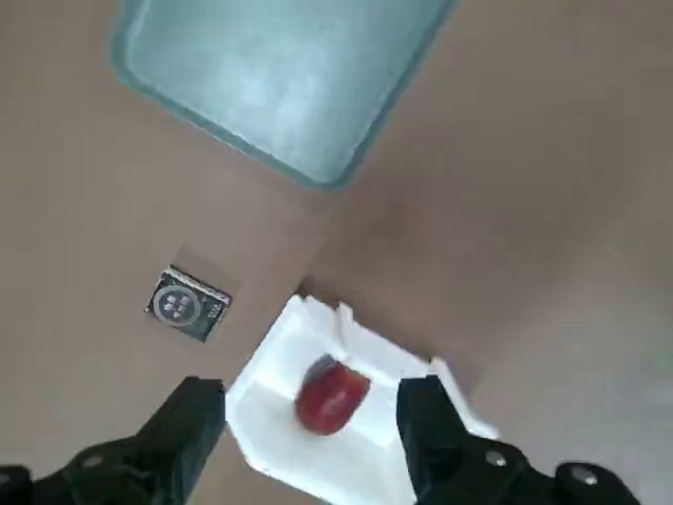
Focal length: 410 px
Estimate how far from the lens the white box at 368,463 is. Measure in centimeters. Approximately 47.6 cm.
How far back from the lens is the gray tray at 278,78, in centimeters? 38.8 cm, roughly.
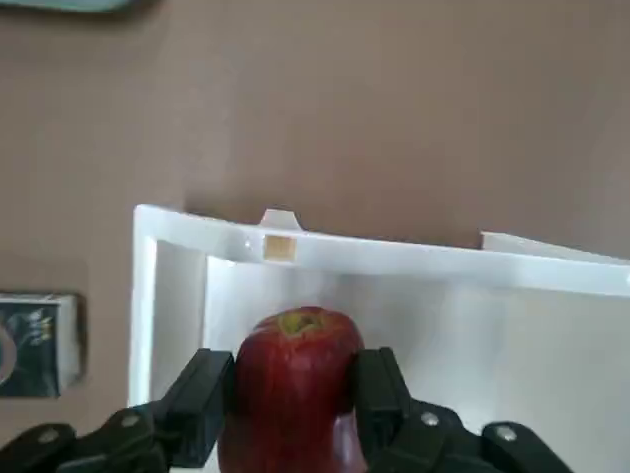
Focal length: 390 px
Estimate how far from the lens the red apple at 294,380 is. Measure in centimeters. Approximately 12.2 cm.
How far back from the lens is the white box at 397,258, in centimeters? 12.6 cm, roughly.
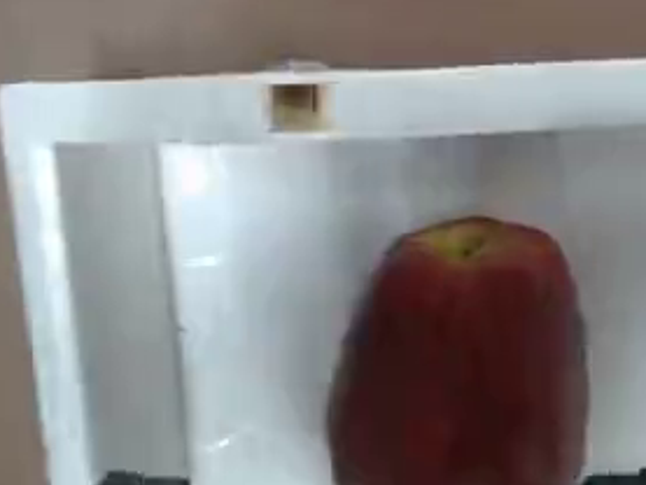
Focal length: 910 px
Estimate how far from the lens point 399,187 is. Measure in centimeters. Approximately 26.3 cm.
How far back from the lens is the white box at 68,311, in centimeters? 20.6 cm, roughly.
